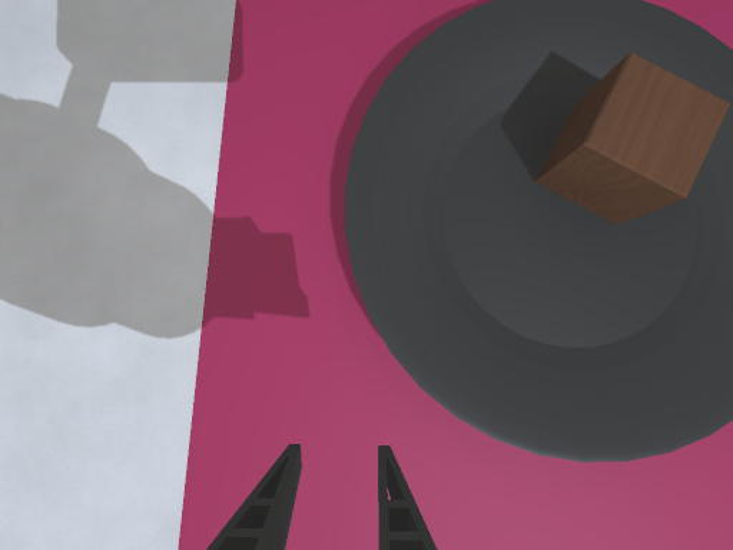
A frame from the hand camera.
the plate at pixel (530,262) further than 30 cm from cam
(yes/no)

no

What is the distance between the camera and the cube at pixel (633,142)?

That's 15 cm.

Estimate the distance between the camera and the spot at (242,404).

The depth is 18 cm.

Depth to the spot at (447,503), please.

The camera is 18 cm from the spot at (447,503).

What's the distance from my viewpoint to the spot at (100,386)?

18 cm, roughly.

